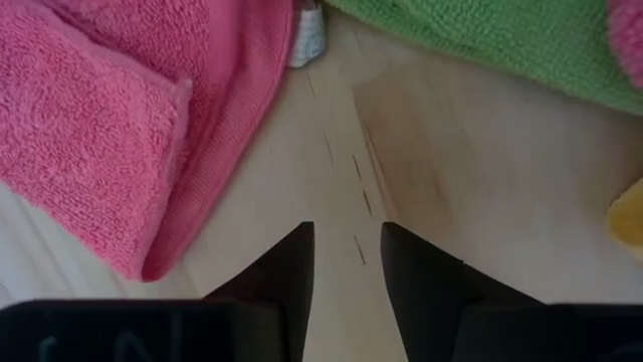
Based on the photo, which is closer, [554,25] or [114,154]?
[554,25]

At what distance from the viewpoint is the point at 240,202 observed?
0.150 meters

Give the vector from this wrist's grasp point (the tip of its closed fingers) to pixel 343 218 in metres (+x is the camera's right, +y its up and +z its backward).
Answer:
(-0.002, 0.004, -0.030)

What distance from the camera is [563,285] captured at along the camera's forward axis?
4.93 inches

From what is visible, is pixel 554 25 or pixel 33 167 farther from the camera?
pixel 33 167

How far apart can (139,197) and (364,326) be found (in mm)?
118

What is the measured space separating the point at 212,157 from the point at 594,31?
13.8 cm

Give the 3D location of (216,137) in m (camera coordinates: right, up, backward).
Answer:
(-0.046, 0.020, -0.140)

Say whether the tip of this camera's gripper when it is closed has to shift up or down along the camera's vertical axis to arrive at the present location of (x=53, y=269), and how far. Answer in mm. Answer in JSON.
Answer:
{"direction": "down", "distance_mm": 32}

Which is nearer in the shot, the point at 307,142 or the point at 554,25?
the point at 554,25

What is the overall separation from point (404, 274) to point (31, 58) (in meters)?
0.181

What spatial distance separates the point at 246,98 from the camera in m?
0.134

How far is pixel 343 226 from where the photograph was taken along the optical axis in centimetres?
14.1

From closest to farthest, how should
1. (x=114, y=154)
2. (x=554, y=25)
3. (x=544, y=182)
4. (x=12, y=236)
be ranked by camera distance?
(x=554, y=25), (x=544, y=182), (x=114, y=154), (x=12, y=236)

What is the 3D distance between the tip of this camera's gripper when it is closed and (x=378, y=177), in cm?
3.3

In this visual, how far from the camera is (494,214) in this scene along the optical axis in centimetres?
12.5

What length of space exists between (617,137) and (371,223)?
91 millimetres

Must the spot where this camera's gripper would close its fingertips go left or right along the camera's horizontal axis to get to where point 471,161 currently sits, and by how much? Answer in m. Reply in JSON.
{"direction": "right", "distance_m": 0.045}

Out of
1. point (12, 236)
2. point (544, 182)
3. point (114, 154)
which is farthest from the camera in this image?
point (12, 236)

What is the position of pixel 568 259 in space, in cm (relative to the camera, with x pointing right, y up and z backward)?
(9.3, -2.9, -12.3)

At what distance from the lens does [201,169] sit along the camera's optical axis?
14.5 centimetres

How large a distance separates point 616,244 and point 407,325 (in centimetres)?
9.3

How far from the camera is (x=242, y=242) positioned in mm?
155

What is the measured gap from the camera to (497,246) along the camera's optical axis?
0.419 ft

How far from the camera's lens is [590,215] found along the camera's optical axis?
0.117 metres

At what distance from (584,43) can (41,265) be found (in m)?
0.277

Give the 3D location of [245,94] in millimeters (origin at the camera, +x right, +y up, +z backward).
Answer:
(-32, 37, -134)
